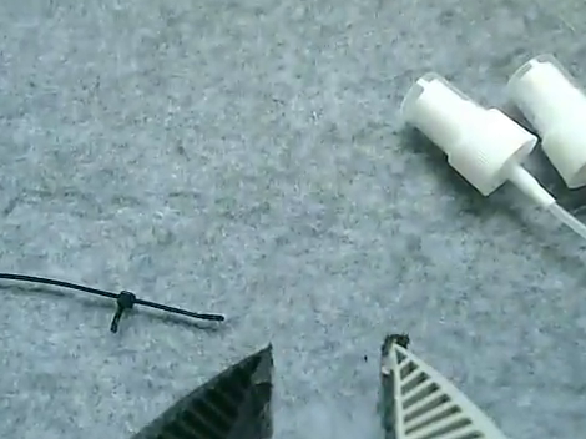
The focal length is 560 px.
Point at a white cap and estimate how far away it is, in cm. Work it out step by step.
Pixel: (484, 144)
Opposite edges: (413, 85), (512, 168)
Size in pixels = sqrt((512 - 413)**2 + (168 - 85)**2) = 129 px
True size ~ 4.4 cm
Depth = focal length * true size / size in pixels = 560 * 4.4 / 129 = 19.1 cm
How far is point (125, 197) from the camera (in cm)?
20.5
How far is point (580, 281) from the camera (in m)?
0.18
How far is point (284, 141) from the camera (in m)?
0.20
